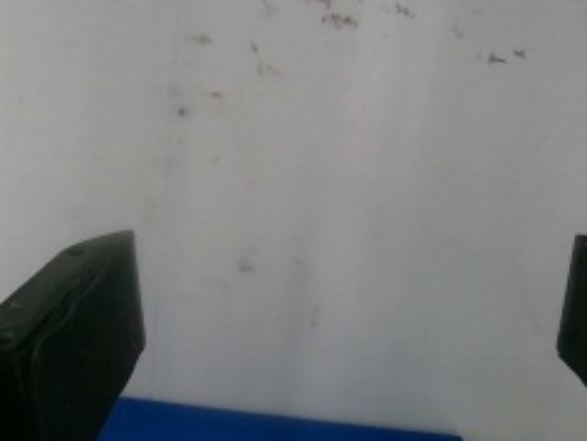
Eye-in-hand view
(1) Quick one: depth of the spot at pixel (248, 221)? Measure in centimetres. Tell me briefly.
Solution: I'd say 24.9 cm.
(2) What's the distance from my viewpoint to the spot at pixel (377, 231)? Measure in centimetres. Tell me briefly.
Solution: That's 24.7 cm.
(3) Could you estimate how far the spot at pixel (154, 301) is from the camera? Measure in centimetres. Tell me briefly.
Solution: 26.0 cm from the camera.
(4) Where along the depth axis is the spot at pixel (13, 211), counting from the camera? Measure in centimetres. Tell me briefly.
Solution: Estimated at 25.3 cm.
